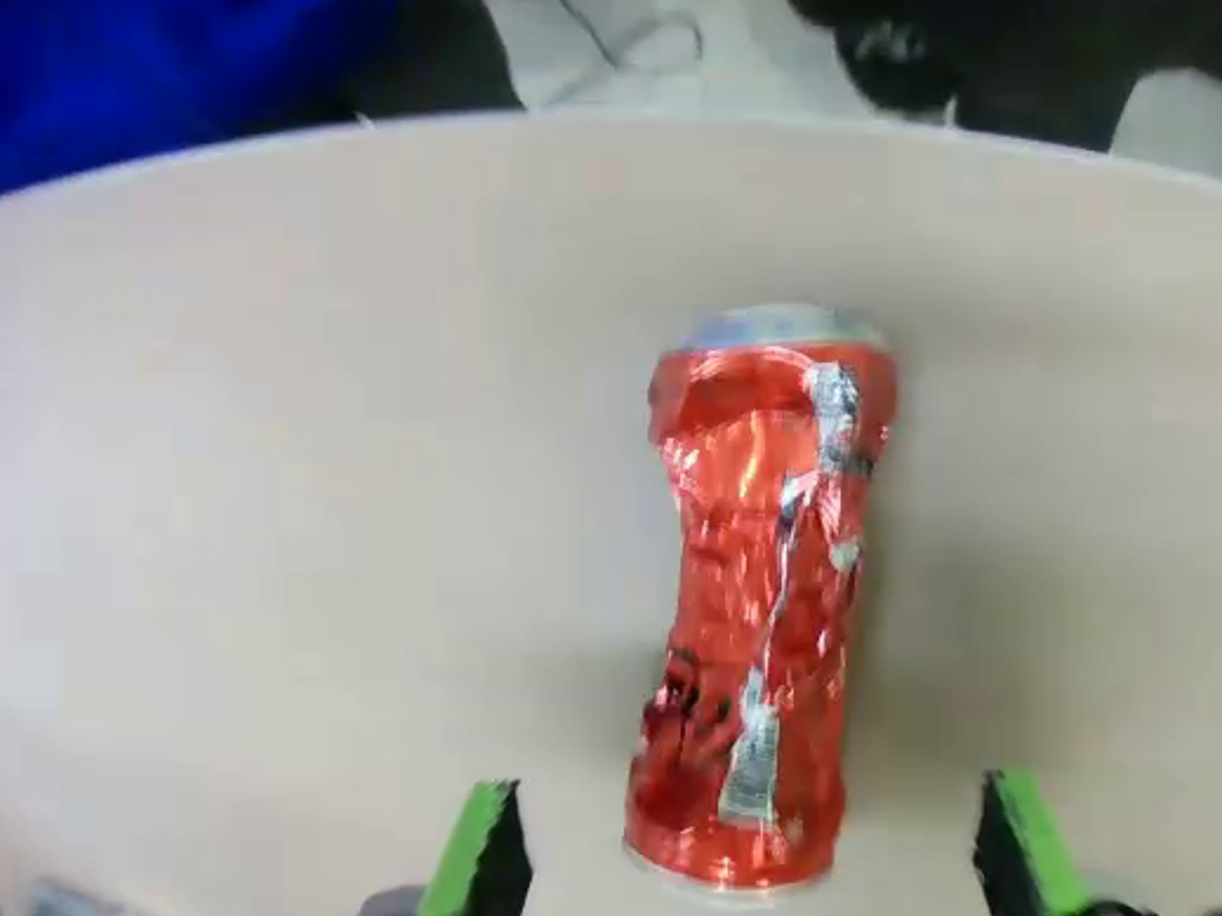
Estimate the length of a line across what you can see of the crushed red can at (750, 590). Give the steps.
True size ≈ 12.1 cm
Edges: (715, 889), (782, 323)
Size in pixels = √((782 - 715)² + (889 - 323)²) = 570 px
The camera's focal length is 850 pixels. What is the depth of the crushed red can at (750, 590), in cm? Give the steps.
Distance from the camera = focal length × true size / size in pixels = 850 × 12.1 / 570 = 18.0 cm
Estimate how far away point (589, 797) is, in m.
0.233
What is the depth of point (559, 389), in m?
0.224
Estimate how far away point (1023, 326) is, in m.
0.202
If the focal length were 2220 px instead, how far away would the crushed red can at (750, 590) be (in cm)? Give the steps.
Distance from the camera = focal length × true size / size in pixels = 2220 × 12.1 / 570 = 47.1 cm
